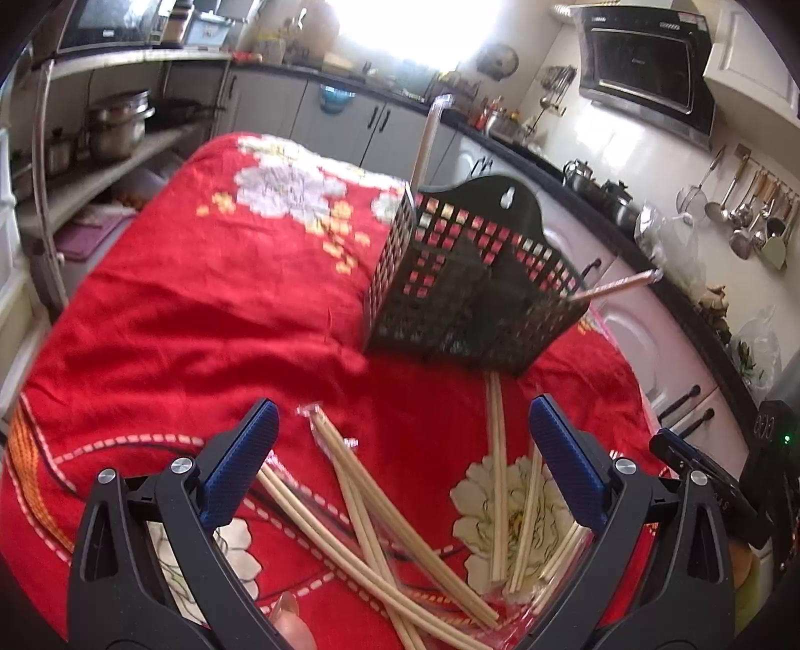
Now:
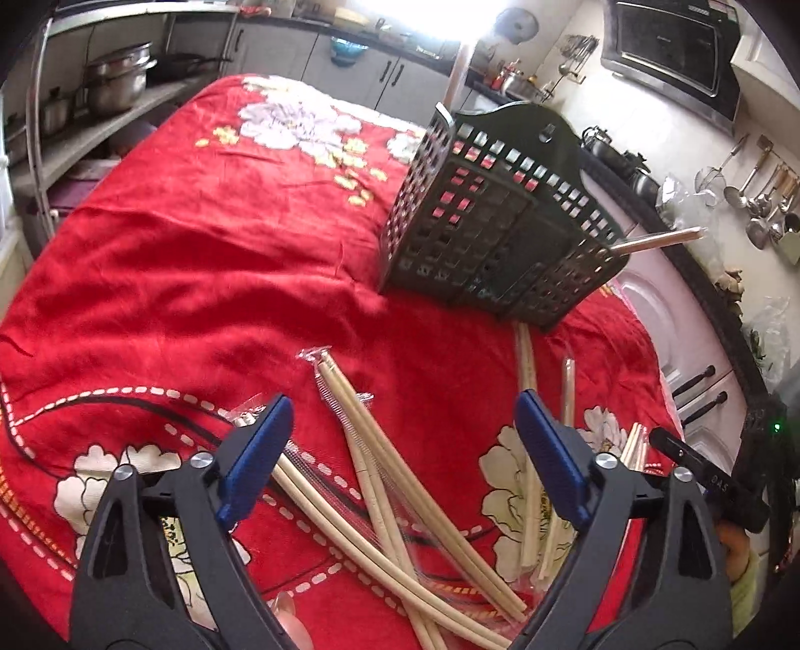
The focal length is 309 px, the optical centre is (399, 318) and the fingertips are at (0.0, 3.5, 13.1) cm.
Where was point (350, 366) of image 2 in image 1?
[338, 418]
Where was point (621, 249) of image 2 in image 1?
[579, 299]
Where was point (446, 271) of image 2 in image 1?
[419, 334]
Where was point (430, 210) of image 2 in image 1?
[401, 285]
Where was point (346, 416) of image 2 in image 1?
[336, 458]
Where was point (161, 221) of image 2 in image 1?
[174, 293]
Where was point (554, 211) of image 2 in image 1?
[516, 271]
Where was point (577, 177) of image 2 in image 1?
[540, 233]
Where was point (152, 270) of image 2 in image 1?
[170, 337]
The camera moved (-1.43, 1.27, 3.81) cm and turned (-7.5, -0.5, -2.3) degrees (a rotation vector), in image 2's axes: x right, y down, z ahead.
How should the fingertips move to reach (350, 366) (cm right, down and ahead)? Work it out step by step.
In image 1: (338, 418)
Lens distortion: too large to triangulate
Depth ≈ 16.7 cm
Right of the camera = (x - centre x) × depth / focal length = (350 - 399) × 16.7 / 309 = -2.6 cm
Down from the camera = (y - centre y) × depth / focal length = (366 - 318) × 16.7 / 309 = 2.6 cm
Offset = (right, down, depth) - fingertips = (-2.6, 2.6, 16.7) - (0.0, 3.5, 13.1) = (-2.6, -0.9, 3.6) cm
Would the fingertips close on that exact spot? no
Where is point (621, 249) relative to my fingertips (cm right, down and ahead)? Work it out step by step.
In image 1: (579, 299)
Lens distortion: too large to triangulate
Depth ≈ 19.2 cm
Right of the camera ≈ 17.5 cm
Down from the camera ≈ -5.5 cm
Offset = (right, down, depth) - fingertips = (17.5, -5.5, 19.2) - (0.0, 3.5, 13.1) = (17.5, -9.0, 6.1) cm
Would the fingertips close on that exact spot? no
